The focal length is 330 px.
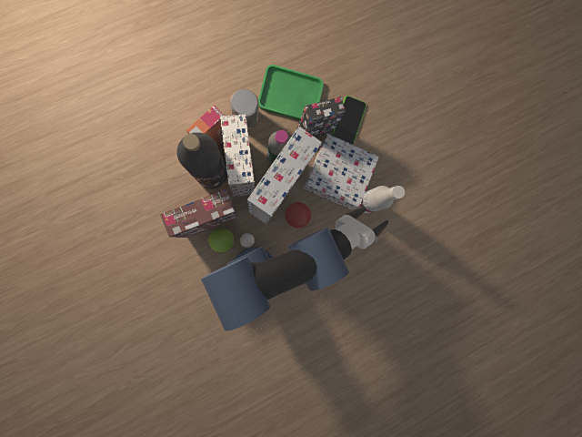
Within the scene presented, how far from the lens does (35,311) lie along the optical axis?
867 millimetres

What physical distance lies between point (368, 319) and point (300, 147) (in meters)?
0.571

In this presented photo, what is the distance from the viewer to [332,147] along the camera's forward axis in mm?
912

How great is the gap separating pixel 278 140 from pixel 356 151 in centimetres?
24.6

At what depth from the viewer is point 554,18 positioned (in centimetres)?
109.9

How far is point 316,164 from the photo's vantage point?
0.903m

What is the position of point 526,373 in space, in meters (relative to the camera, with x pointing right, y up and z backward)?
(0.718, -0.473, -1.005)

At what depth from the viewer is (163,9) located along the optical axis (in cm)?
95.7

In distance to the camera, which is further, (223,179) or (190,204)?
(223,179)

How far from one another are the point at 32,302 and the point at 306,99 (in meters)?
0.934

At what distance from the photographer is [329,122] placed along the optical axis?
0.869 m

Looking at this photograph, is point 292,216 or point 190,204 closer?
point 190,204

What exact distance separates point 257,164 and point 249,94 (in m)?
0.194

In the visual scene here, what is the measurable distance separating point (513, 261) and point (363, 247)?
58.3 cm

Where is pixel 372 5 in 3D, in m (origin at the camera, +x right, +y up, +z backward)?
(0.255, 0.667, -1.030)

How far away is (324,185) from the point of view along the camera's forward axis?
35.51 inches

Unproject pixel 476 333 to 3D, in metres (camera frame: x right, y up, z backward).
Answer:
(0.560, -0.348, -0.996)

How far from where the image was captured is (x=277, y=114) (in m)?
0.972

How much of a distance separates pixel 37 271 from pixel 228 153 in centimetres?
61.8

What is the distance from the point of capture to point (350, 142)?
98.4cm
